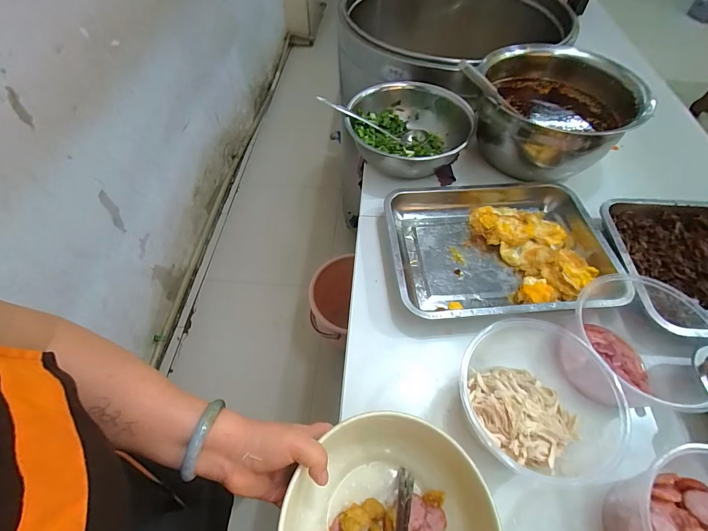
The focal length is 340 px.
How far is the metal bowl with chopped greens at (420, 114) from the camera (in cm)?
71.8
